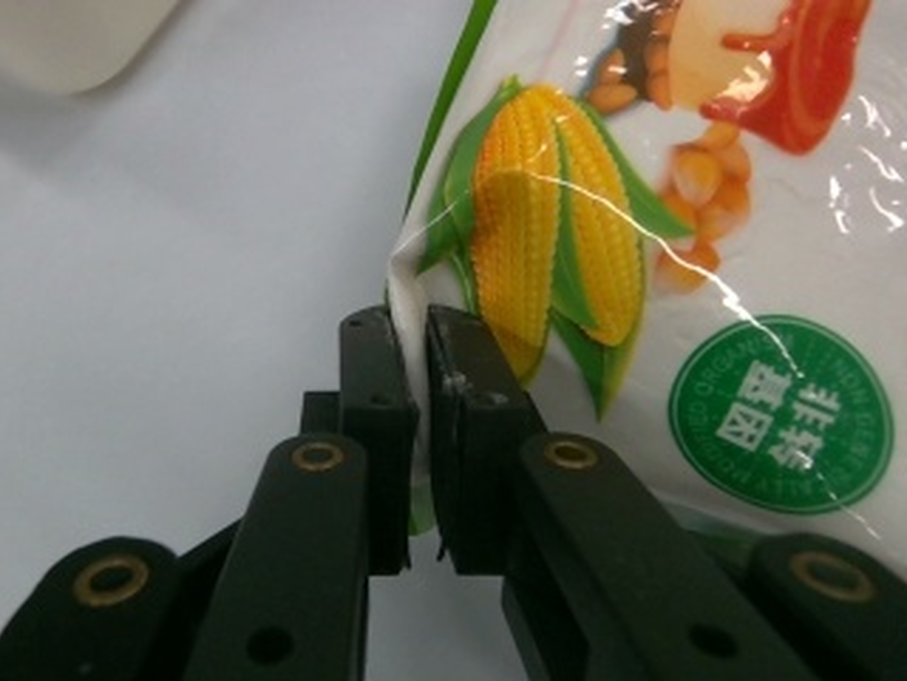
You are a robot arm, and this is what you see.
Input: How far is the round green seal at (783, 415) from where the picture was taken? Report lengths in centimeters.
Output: 8.5
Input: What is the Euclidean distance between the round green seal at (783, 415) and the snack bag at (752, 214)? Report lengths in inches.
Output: 1.1
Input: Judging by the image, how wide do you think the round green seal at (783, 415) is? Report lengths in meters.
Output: 0.030
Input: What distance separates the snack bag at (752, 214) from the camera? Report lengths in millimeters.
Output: 88
